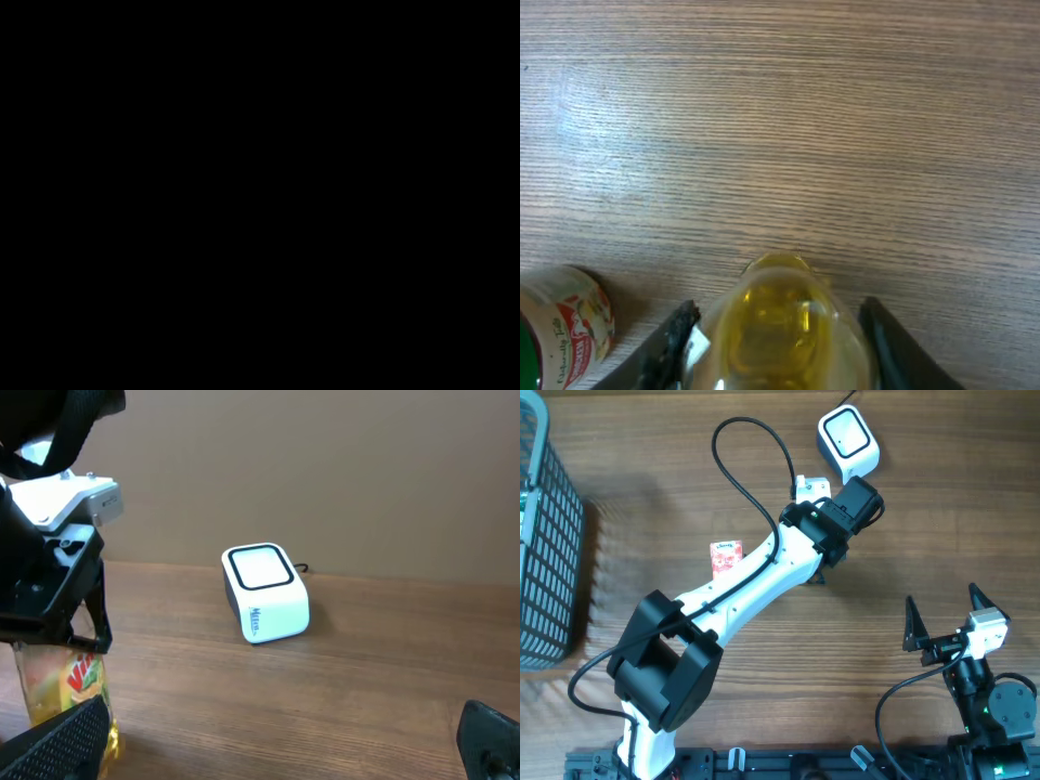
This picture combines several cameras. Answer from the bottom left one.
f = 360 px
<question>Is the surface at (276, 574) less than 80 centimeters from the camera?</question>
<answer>yes</answer>
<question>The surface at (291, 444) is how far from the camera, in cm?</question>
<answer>54.8 centimeters</answer>
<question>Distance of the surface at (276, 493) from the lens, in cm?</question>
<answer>58.9 centimeters</answer>
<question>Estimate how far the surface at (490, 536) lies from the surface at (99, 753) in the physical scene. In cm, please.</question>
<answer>59.4 centimeters</answer>
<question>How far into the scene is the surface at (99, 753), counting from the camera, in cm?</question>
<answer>9.4 centimeters</answer>
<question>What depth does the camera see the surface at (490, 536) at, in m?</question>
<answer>0.527 meters</answer>
